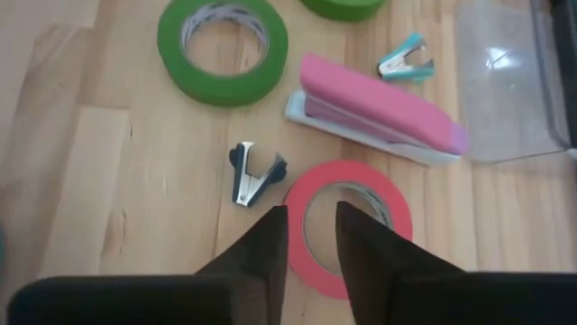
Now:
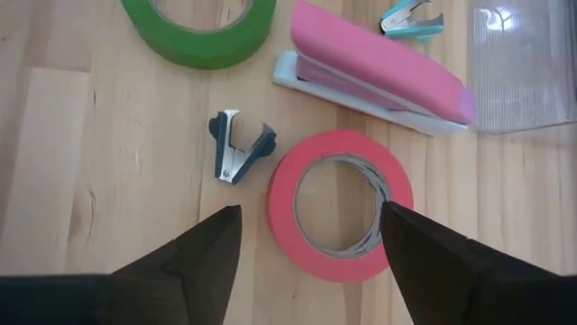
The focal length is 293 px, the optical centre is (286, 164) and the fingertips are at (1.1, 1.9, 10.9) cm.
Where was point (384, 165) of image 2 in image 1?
[385, 192]
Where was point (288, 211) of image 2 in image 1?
[298, 233]
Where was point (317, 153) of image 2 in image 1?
[324, 180]
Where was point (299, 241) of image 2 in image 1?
[307, 260]
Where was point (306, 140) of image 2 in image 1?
[314, 169]
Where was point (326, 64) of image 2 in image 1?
[330, 104]
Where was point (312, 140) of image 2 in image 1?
[319, 169]
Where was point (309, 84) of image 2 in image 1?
[316, 120]
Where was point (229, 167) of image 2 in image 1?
[245, 192]
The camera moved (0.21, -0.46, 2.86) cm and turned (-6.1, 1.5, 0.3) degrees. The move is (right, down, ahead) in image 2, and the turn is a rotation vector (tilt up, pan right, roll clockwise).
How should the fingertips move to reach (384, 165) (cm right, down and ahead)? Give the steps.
Match in image 1: (385, 192)
Lens distortion: small
With the camera's turn undone = (385, 192) rotated by (6.1, -1.5, -0.3) degrees = (376, 160)
Disparity in x = 376 - 384 = -8 px, too small to triangulate
Depth: about 23.5 cm
Right of the camera = (x - centre x) * depth / focal length = (384 - 286) * 23.5 / 293 = 7.9 cm
Down from the camera = (y - centre y) * depth / focal length = (165 - 164) * 23.5 / 293 = 0.1 cm
Offset = (right, down, depth) - fingertips = (7.9, 0.1, 23.5) - (1.1, 1.9, 10.9) = (6.8, -1.8, 12.6) cm
Between the fingers? no
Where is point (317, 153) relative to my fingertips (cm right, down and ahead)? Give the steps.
Match in image 1: (324, 180)
Lens distortion: small
With the camera's turn undone = (324, 180) rotated by (6.1, -1.5, -0.3) degrees = (316, 149)
Disparity in y = 149 - 153 = -4 px, too small to triangulate
Depth: about 22.5 cm
Right of the camera = (x - centre x) * depth / focal length = (317 - 286) * 22.5 / 293 = 2.4 cm
Down from the camera = (y - centre y) * depth / focal length = (153 - 164) * 22.5 / 293 = -0.8 cm
Offset = (right, down, depth) - fingertips = (2.4, -0.8, 22.5) - (1.1, 1.9, 10.9) = (1.3, -2.7, 11.6) cm
Between the fingers? no
